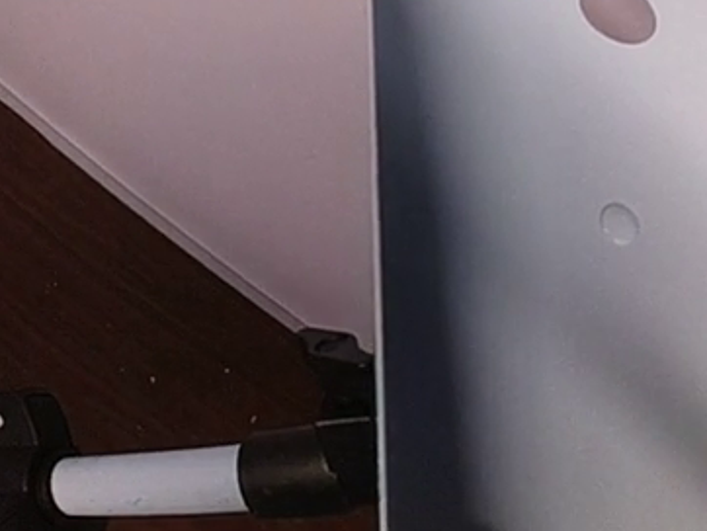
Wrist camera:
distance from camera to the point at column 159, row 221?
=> About 0.747 meters from the camera.
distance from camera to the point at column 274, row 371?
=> About 0.723 meters from the camera.
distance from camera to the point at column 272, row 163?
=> About 0.675 meters from the camera.
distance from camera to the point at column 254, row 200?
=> About 0.710 meters from the camera.
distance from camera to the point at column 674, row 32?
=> About 0.146 meters from the camera.
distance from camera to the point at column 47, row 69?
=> About 0.683 meters from the camera.
